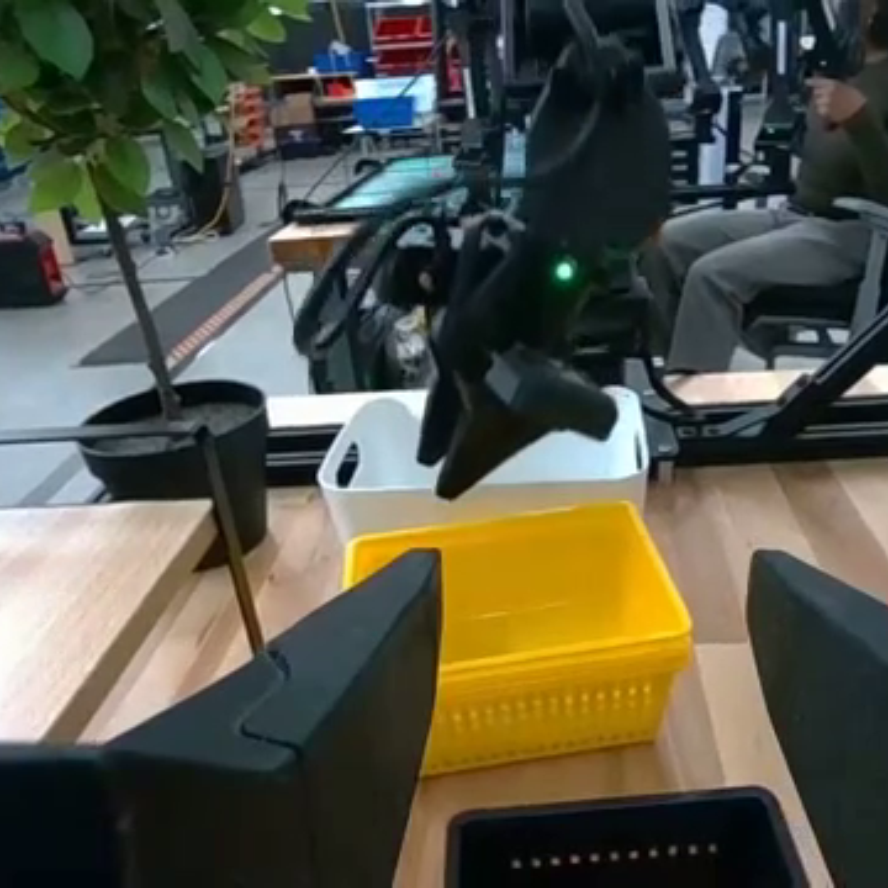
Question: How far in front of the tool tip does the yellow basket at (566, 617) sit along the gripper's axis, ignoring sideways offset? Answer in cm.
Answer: 29

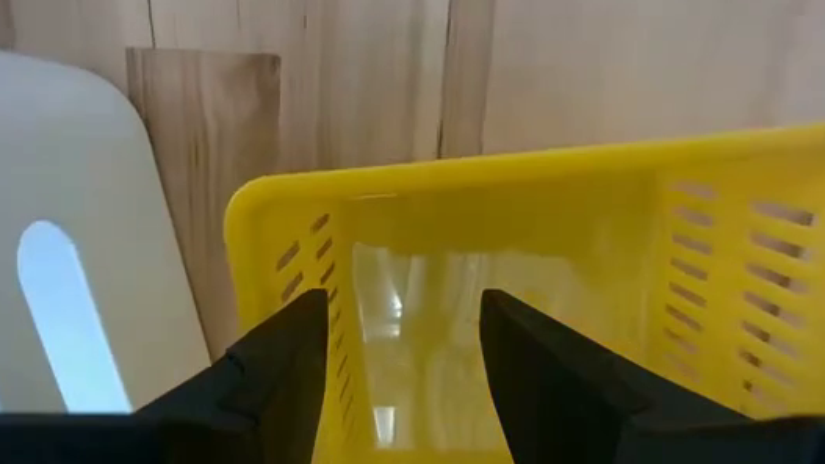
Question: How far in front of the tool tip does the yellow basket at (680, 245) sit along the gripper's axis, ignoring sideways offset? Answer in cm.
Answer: 3

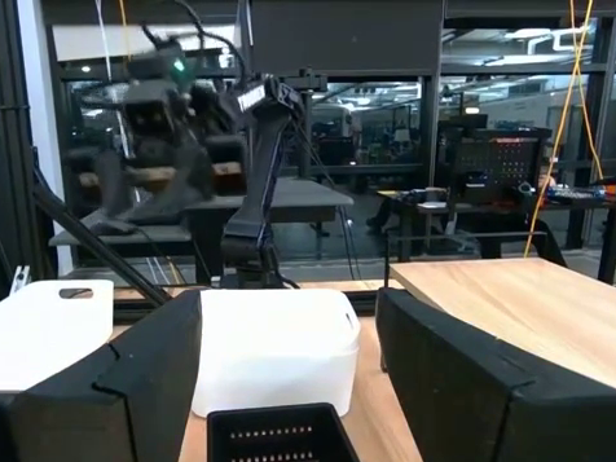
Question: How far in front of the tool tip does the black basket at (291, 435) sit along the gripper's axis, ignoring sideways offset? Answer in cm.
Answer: 19

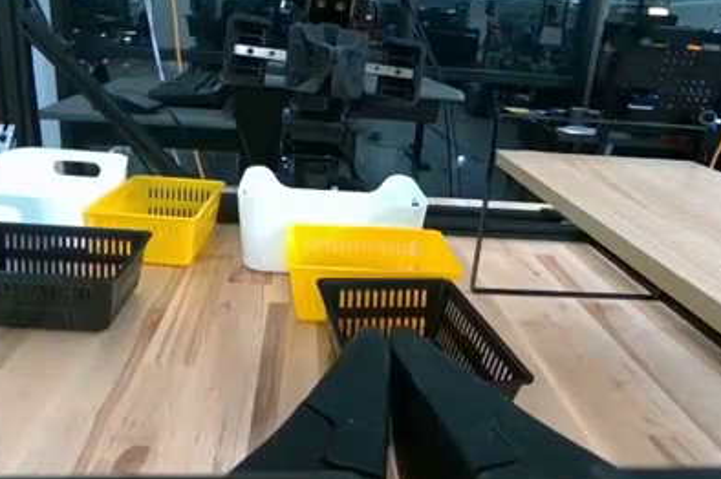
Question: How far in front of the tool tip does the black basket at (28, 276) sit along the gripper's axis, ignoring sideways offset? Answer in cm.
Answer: 32

